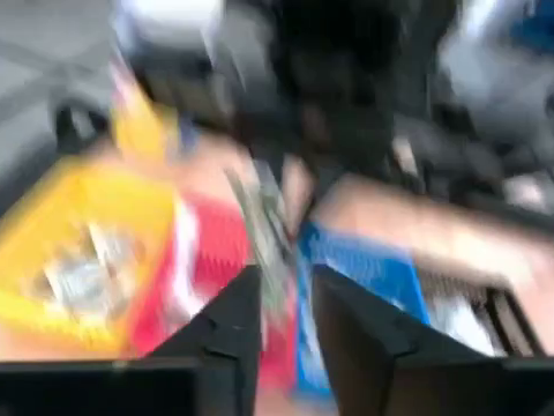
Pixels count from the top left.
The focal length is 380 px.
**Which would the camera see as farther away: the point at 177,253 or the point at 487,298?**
point at 487,298

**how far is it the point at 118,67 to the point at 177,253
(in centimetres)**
23.0

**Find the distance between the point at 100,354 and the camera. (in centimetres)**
26.5

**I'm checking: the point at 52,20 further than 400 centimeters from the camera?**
no

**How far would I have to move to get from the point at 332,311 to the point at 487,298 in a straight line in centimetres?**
37.9

